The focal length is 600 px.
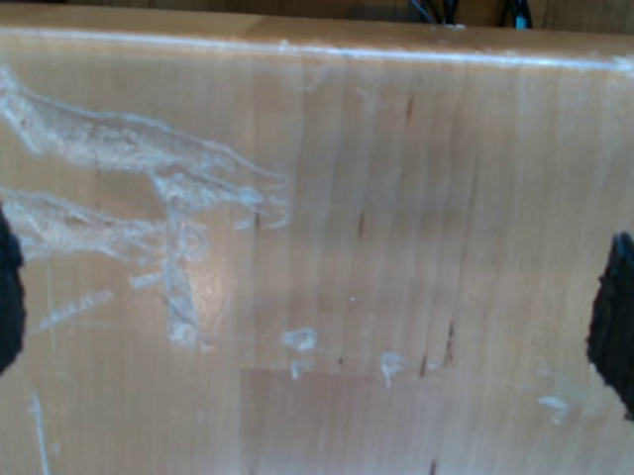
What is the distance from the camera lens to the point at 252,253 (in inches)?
6.37

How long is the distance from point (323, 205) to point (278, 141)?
2.0 cm

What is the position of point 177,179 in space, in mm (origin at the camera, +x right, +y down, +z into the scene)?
(-38, -14, 155)

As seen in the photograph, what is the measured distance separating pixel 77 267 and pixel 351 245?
7.5 cm

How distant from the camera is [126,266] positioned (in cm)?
16.5

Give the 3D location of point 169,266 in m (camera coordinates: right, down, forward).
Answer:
(-0.042, 0.008, 0.164)

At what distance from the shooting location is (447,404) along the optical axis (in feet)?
0.581

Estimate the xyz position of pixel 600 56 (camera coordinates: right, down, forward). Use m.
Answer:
(0.064, -0.042, 0.142)

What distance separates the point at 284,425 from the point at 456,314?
0.203ft

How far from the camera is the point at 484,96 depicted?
14.4cm

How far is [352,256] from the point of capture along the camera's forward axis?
161 millimetres

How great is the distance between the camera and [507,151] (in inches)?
5.86

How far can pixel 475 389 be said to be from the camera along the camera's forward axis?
0.175m

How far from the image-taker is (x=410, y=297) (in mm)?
165

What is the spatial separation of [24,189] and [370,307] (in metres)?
0.096

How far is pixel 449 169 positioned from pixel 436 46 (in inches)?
1.17

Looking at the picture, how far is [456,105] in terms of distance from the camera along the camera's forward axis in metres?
0.145

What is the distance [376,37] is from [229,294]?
0.255ft
